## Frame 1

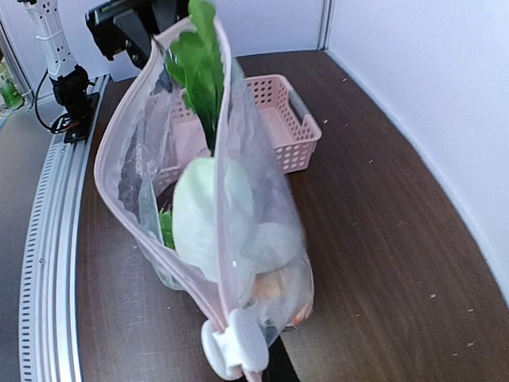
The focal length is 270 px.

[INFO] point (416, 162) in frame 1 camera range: 508mm.
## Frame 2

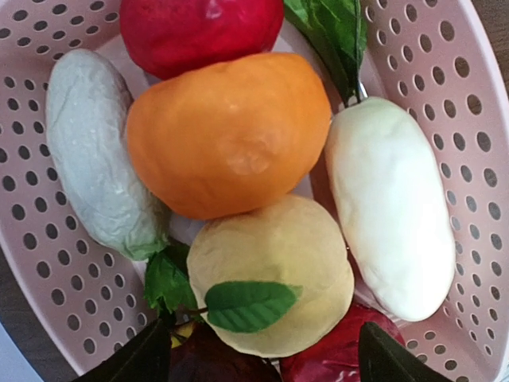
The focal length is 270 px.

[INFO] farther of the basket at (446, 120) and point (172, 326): Point (172, 326).
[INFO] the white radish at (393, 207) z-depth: 101mm.
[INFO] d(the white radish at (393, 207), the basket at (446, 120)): 47mm.
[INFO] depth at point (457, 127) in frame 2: 89mm.
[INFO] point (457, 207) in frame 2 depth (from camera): 108mm.
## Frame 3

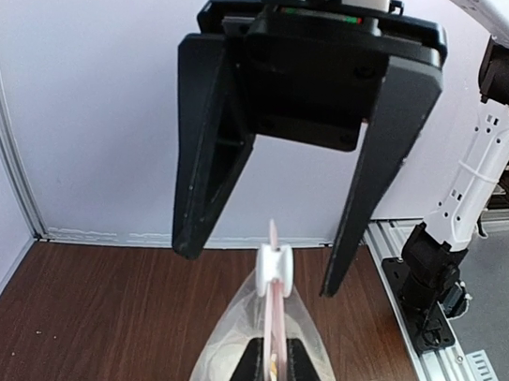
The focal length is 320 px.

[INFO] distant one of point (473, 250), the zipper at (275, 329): Point (473, 250).
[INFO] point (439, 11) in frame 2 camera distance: 67mm.
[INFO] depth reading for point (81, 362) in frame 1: 271mm.
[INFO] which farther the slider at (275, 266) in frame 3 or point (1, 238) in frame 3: Point (1, 238) in frame 3.
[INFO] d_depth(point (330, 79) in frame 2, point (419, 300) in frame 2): 24mm.
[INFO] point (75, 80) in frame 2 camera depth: 101mm.
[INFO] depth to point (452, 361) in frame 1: 274mm.
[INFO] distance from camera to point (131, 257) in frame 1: 375mm.
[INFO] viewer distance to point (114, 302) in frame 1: 331mm.
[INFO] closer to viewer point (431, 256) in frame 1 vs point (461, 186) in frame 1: Point (431, 256) in frame 1.
